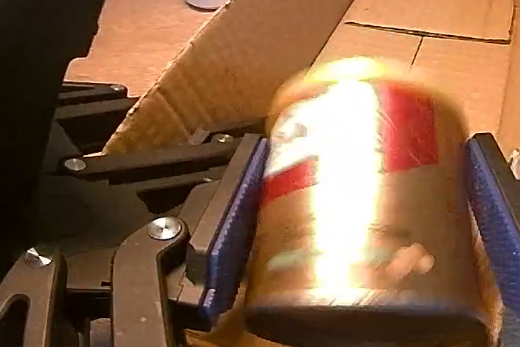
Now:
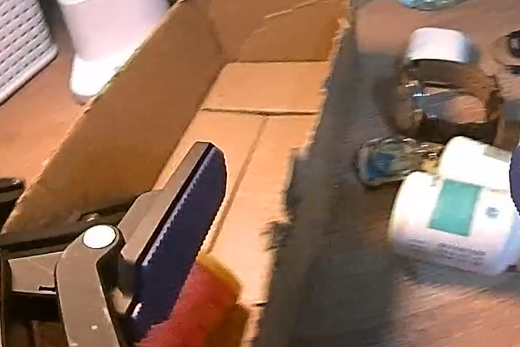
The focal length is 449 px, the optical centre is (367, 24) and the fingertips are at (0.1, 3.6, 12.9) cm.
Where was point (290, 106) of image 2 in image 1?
[450, 29]
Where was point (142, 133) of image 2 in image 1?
[281, 42]
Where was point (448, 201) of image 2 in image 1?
out of view
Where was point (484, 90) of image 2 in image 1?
out of view
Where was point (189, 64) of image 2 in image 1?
out of view
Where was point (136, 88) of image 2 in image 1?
out of view
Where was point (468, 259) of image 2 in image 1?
out of view
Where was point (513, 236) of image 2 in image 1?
out of view
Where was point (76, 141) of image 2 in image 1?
[206, 44]
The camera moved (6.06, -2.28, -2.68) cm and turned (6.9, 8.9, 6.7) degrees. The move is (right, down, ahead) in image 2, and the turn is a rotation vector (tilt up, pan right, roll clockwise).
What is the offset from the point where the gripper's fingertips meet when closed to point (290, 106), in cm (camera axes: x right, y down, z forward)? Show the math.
In image 1: (450, 29)
Lens distortion: small
Corrected for the turn = (450, 29) rotated by (-6.9, -8.9, -6.7) degrees = (383, 77)
Disparity in x = 383 - 290 = 93 px
Pixels from centre = 383 - 367 = 16 px
Depth = (focal length * move right - pixels from centre * move ahead) / disparity = (449 * 6.06 - 16 * (-2.68)) / 93 = (2720.94 - (-42.88)) / 93 = 2763.82 / 93 = 29.7 cm
Right of the camera: about -5.2 cm
Down from the camera: about 5.6 cm
Offset = (right, down, depth) - fingertips = (-5.2, 5.6, 29.7) - (0.1, 3.6, 12.9) = (-5.3, 2.0, 16.8) cm
Would the fingertips close on that exact spot? no
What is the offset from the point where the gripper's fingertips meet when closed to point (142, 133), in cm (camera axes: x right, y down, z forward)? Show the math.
In image 1: (281, 42)
Lens distortion: too large to triangulate
Depth by eye: about 24.2 cm
Right of the camera: about -13.6 cm
Down from the camera: about 6.6 cm
Offset = (right, down, depth) - fingertips = (-13.6, 6.6, 24.2) - (0.1, 3.6, 12.9) = (-13.7, 3.0, 11.3) cm
Would the fingertips close on that exact spot? no
